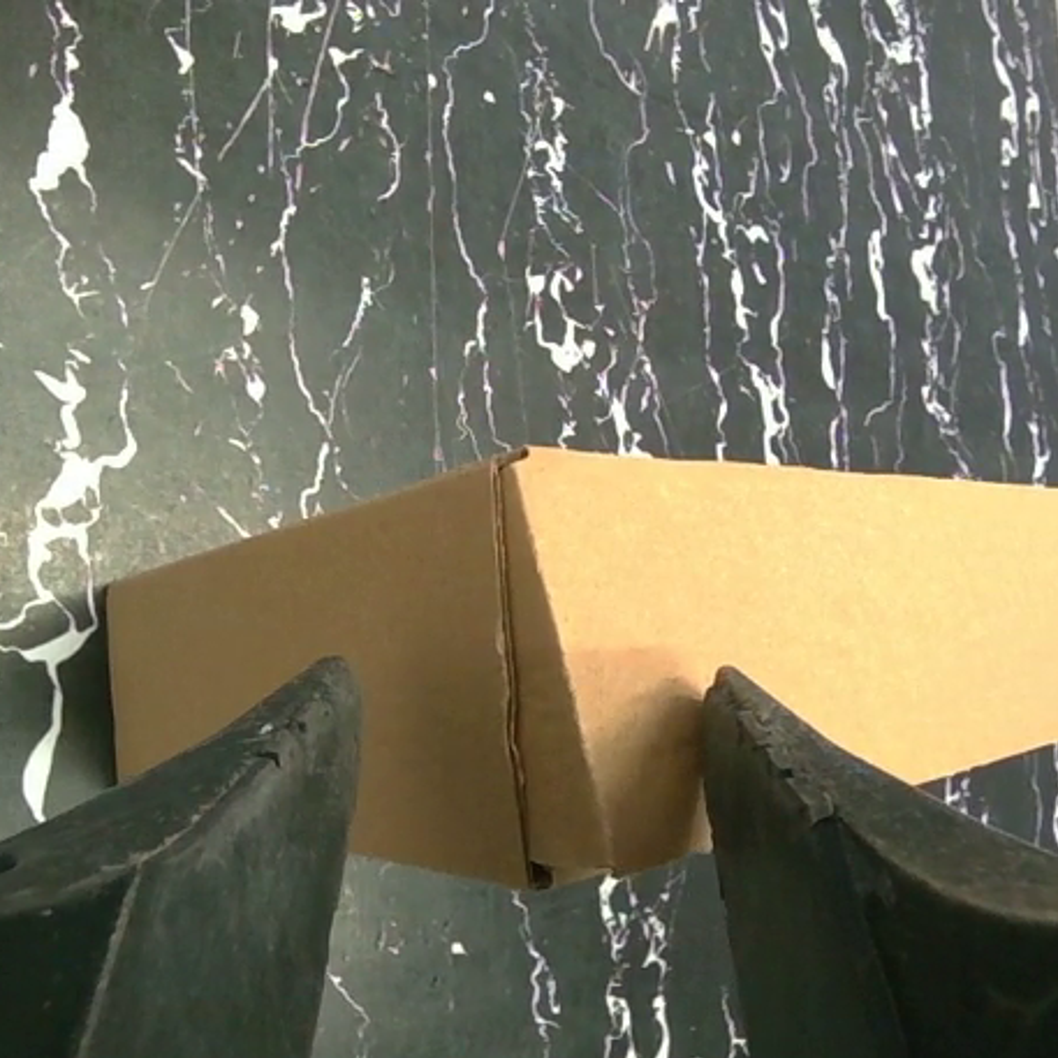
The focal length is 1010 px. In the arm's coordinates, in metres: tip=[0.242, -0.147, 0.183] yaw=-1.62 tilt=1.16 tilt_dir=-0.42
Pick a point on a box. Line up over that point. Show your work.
Box: pixel (691, 637)
Where the gripper would land: (523, 684)
Error right in the picture: about 0.024 m
Error up in the picture: about 0.007 m
Picture right, in the arm's axes = (cos(yaw), sin(yaw)) = (cos(-1.62), sin(-1.62)) = (-0.049, -0.999)
Picture up, in the arm's axes = (-sin(yaw), cos(yaw)) = (0.999, -0.049)
Move = error right * picture right + error up * picture up = 0.024 * (-0.049, -0.999) + 0.007 * (0.999, -0.049) = (0.006, -0.024) m
Target = tip + move = (0.242, -0.147) + (0.006, -0.024) = (0.248, -0.171) m
Length of the move = sqrt(0.006^2 + (-0.024)^2) = 0.025 m
Already lined up (within 0.02 m)? 0.025 >= 0.02, so no
